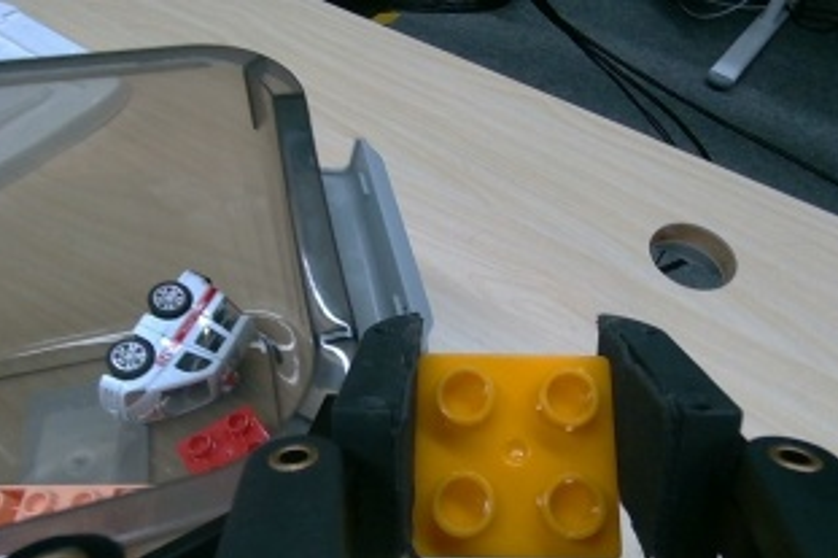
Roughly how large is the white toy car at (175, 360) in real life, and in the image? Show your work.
Physical size ~ 5.9 cm
Opposite edges: (133, 419), (224, 295)
Size in the image = sqrt((224 - 133)**2 + (419 - 295)**2) = 154 px
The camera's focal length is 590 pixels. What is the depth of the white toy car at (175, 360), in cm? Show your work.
Depth = focal length * physical size / size in the image = 590 * 5.9 / 154 = 22.6 cm
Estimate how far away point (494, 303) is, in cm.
30.5
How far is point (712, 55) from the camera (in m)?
1.571
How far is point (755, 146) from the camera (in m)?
1.375
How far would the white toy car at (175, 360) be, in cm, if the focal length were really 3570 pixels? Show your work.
Depth = focal length * physical size / size in the image = 3570 * 5.9 / 154 = 136.8 cm
